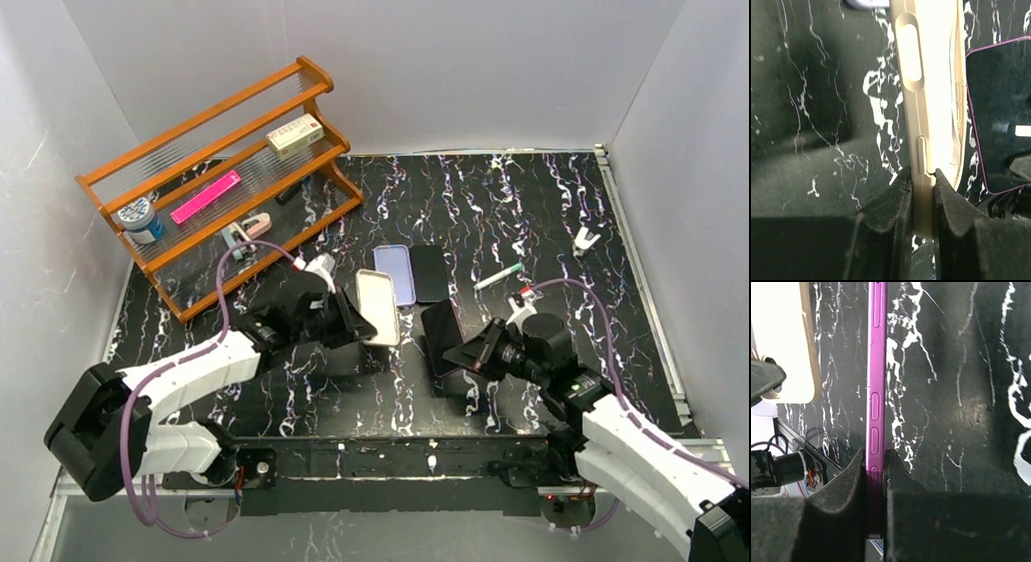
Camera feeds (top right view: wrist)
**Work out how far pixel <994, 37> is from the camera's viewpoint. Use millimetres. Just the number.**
312

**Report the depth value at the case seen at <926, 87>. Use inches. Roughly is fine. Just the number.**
4

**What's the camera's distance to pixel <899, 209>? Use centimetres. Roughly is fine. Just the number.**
8

